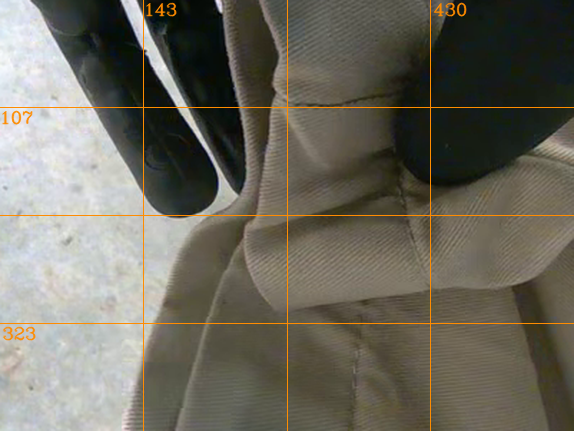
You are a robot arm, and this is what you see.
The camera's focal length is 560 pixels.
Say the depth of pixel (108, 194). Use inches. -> 26.5 inches
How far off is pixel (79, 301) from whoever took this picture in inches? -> 25.4 inches
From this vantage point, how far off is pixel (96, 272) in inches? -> 25.7 inches
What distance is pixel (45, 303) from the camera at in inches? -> 25.0 inches
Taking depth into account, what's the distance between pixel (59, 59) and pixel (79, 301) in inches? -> 11.4 inches
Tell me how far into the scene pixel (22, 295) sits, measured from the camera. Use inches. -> 24.9 inches
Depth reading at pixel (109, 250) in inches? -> 26.0 inches
